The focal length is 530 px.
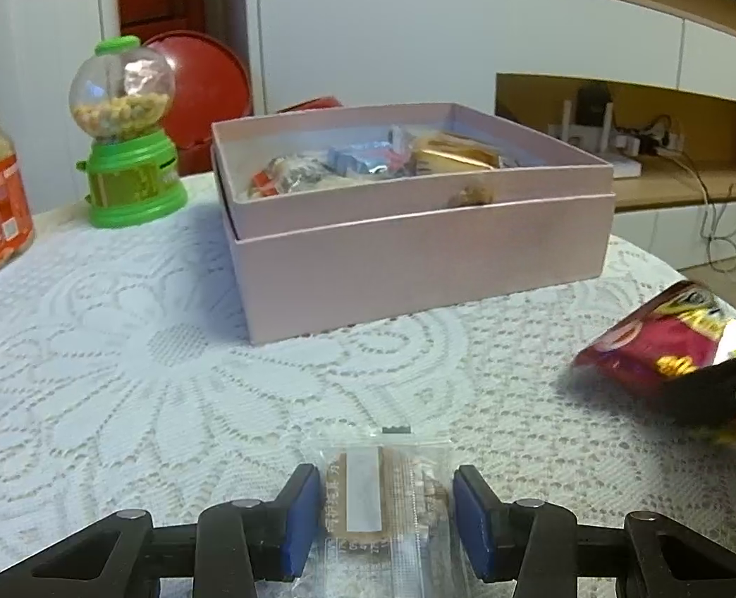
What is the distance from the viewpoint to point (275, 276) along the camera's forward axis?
0.729 feet

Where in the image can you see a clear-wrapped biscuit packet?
[382, 510]

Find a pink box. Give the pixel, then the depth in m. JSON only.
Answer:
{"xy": [417, 257], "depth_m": 0.240}

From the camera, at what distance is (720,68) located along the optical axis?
1119 millimetres

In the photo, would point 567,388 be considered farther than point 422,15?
No

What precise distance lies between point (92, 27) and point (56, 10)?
0.209ft

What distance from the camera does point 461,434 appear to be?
0.185 m

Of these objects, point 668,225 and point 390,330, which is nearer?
point 390,330

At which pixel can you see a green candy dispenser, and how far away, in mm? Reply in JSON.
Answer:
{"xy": [128, 137], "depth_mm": 368}

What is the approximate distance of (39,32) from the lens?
0.501 m

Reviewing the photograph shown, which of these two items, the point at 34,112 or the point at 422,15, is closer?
the point at 34,112

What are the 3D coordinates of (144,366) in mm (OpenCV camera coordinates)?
(-101, 28, 222)

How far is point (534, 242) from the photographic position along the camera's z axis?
0.258 m

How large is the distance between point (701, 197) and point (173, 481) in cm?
162.6

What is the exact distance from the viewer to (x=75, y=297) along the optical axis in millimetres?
283

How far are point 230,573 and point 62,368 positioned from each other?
0.645 feet

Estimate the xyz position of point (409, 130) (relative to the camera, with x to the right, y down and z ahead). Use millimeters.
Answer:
(32, -137, 411)

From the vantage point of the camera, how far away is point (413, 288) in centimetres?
24.7

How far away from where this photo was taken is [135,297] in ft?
0.916

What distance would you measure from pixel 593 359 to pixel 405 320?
9.1cm
